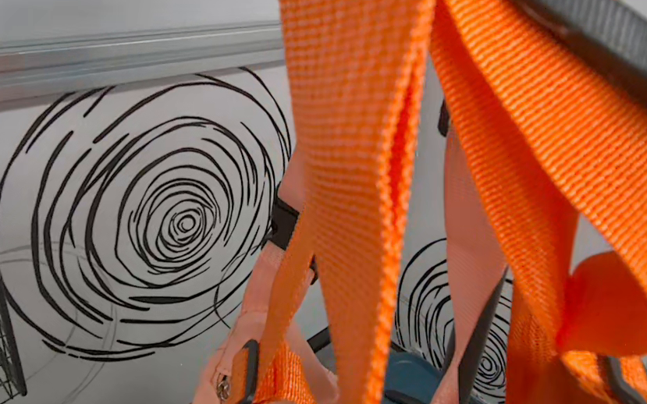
Compute the norm of the vector from the spot at (369, 199) to the spot at (162, 178). (Unit: centimetres) Round it. Don't use digits.
Answer:
Forty-six centimetres
Estimate the distance from the camera to the spot at (378, 356). (Unit: centimetres) Round it. Don't use digits.
Answer:
Eight centimetres
The spot at (45, 229) and the spot at (463, 94): which one is nearer to the camera?
Answer:
The spot at (463, 94)
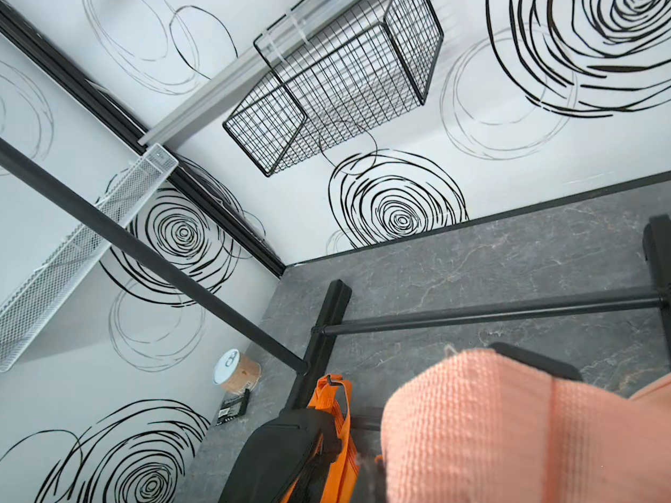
Compute the norm of the vector from the spot at (218, 344) to the spot at (395, 413). (Unit: centimetres) Round it. Don't use digits.
Answer:
Ninety-one centimetres
Estimate the distance from the camera to the spot at (164, 392). (Unit: centimetres) Round it. Don't use digits.
Answer:
Eighty-three centimetres
The spot at (129, 130) and the spot at (395, 413): which one is nearer to the camera?
Answer:
The spot at (395, 413)
